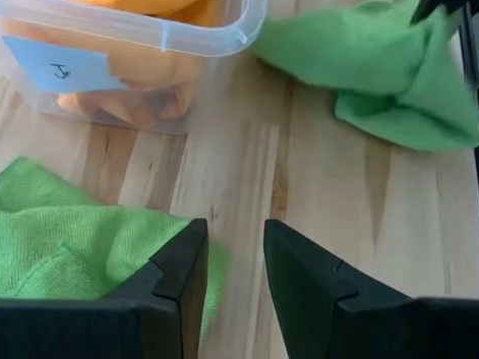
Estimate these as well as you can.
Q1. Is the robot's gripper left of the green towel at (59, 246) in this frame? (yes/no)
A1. No

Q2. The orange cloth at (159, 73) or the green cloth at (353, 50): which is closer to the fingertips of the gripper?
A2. The orange cloth

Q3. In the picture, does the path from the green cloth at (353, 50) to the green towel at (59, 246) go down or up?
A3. Down

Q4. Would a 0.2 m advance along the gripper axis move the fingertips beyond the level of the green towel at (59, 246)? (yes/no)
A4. Yes

